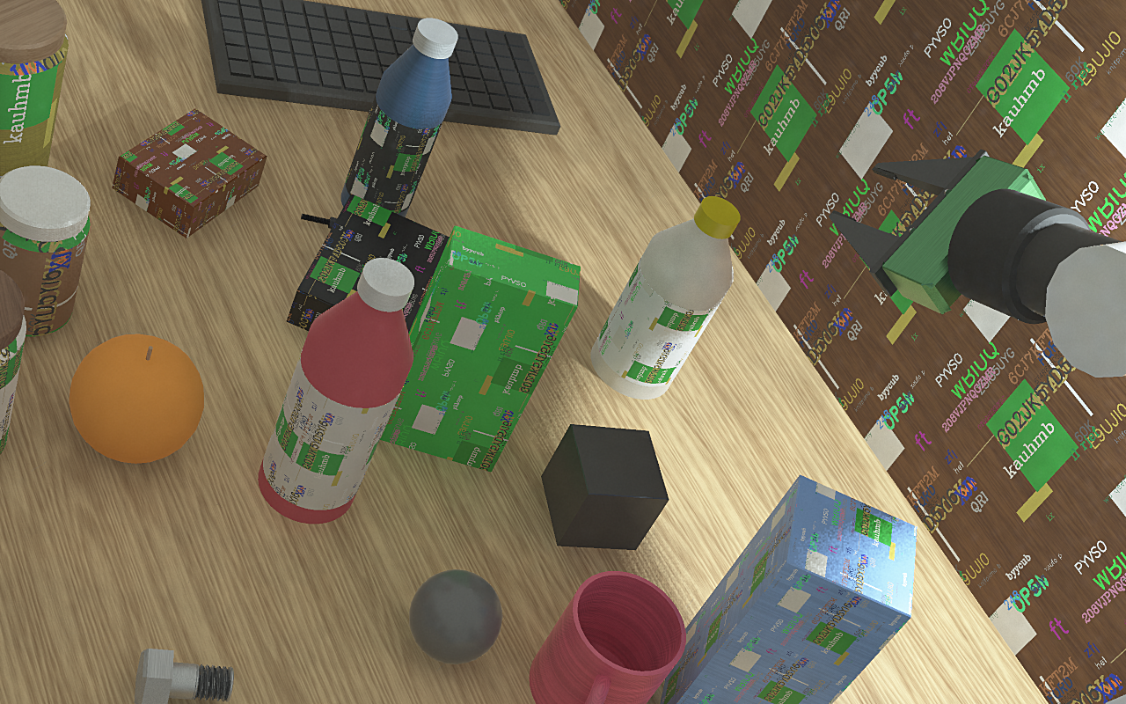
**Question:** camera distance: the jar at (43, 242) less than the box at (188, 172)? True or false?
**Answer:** true

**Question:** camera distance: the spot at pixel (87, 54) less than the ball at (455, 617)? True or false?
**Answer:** false

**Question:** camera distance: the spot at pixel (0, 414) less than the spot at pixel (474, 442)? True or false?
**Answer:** true

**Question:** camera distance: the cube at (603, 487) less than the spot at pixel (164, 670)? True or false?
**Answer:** false

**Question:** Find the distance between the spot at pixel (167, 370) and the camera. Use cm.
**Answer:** 92.1 centimeters

